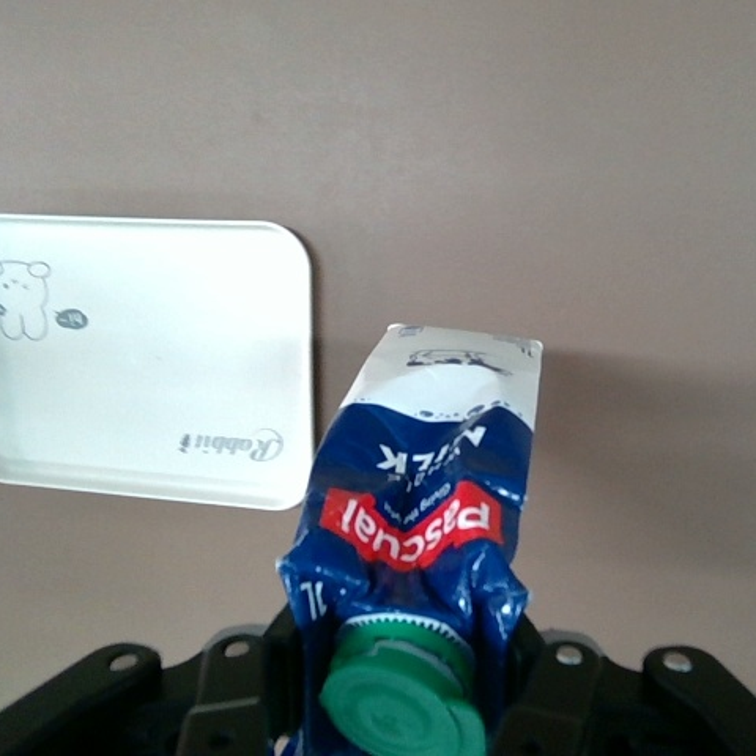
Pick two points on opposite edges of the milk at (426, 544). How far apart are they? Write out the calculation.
True size ≈ 4.3 cm
Opposite edges: (295, 537), (515, 550)
Size in pixels = √((515 - 295)² + (550 - 537)²) = 220 px
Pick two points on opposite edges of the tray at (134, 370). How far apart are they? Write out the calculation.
True size ≈ 23.0 cm
Opposite edges: (124, 496), (132, 219)
Size in pixels = √((132 - 124)² + (496 - 219)²) = 277 px
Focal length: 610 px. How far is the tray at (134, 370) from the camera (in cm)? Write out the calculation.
Distance from the camera = focal length × true size / size in pixels = 610 × 23.0 / 277 = 50.6 cm
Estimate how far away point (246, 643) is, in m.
0.118
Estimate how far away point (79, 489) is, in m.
0.518
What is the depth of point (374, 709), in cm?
11.1
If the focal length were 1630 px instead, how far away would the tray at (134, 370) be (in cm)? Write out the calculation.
Distance from the camera = focal length × true size / size in pixels = 1630 × 23.0 / 277 = 135.3 cm
